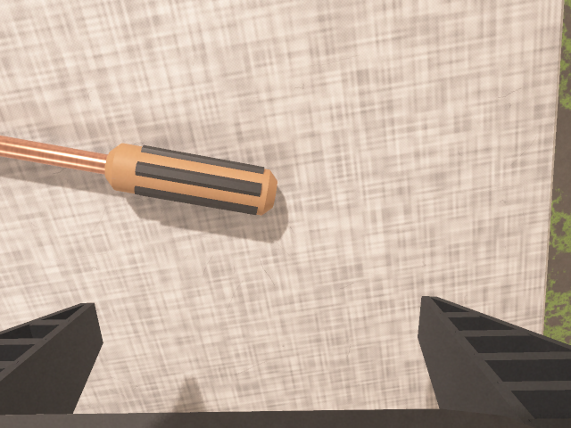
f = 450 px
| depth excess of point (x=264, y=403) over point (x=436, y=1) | 6cm |
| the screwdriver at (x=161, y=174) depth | 14cm |
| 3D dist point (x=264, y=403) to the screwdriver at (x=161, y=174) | 11cm |
